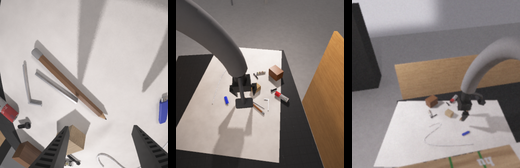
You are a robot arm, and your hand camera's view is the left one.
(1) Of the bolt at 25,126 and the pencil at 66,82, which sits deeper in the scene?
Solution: The bolt
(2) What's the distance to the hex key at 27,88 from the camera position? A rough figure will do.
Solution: 141 mm
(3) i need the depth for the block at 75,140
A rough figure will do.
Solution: 144 mm
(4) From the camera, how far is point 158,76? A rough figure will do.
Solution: 112 mm
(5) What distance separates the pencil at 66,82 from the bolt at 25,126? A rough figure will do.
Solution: 118 mm
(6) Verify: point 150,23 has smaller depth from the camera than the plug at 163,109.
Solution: Yes
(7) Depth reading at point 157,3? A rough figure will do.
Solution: 79 mm
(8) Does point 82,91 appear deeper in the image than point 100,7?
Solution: Yes
